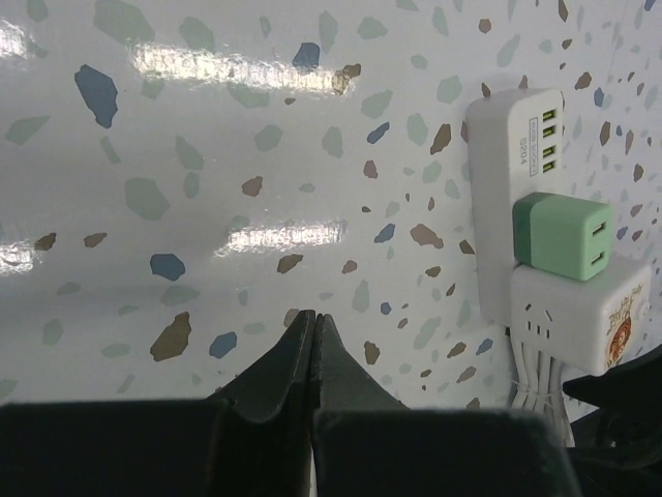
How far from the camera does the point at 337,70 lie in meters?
0.195

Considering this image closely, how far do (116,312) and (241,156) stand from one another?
88 mm

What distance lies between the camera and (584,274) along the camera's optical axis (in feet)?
0.718

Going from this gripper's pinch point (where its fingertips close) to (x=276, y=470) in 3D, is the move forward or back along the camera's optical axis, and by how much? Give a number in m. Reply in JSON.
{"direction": "back", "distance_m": 0.094}

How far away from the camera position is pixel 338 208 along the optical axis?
21.7 centimetres

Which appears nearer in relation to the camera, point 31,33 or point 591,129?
point 31,33

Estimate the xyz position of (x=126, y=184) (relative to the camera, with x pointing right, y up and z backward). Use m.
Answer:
(-0.086, 0.027, -0.163)

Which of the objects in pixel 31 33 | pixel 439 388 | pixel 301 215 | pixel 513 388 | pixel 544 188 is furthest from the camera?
pixel 513 388

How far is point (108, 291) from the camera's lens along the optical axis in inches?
6.74

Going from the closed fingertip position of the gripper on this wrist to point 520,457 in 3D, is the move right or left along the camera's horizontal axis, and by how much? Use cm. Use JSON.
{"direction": "right", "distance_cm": 2.2}

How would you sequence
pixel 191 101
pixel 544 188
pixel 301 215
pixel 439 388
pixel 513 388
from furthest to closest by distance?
pixel 513 388 → pixel 439 388 → pixel 544 188 → pixel 301 215 → pixel 191 101

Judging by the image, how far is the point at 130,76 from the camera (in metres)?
0.154

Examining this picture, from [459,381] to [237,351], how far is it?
0.625 feet

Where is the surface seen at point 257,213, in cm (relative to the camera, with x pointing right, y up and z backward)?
(-3.9, 1.8, -19.5)

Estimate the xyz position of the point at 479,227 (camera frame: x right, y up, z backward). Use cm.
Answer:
(9.6, 1.7, -27.1)

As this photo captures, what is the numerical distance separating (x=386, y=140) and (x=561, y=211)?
4.02 inches

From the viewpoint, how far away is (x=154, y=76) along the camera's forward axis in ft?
0.517

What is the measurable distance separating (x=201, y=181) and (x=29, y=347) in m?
0.097

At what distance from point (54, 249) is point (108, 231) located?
0.066ft

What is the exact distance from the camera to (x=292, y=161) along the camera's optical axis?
196 millimetres

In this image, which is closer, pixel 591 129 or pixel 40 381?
pixel 40 381

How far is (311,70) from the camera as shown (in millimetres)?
188

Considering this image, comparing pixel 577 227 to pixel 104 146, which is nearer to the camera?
pixel 104 146

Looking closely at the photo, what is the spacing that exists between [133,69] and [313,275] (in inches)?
4.94

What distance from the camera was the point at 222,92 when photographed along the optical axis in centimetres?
17.2

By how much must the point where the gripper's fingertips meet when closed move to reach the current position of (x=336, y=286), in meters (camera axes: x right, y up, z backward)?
(0.008, 0.005, -0.083)

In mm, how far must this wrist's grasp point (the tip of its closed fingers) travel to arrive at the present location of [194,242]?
73
